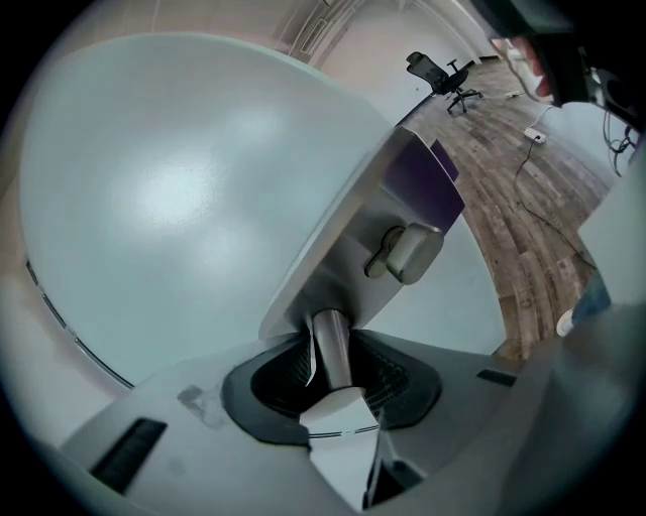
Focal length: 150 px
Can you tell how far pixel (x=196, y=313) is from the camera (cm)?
approx. 43.2 cm

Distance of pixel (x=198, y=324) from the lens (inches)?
approx. 16.7 in

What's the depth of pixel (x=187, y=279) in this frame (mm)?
approx. 442 mm

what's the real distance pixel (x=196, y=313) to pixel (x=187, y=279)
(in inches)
approx. 5.1 in

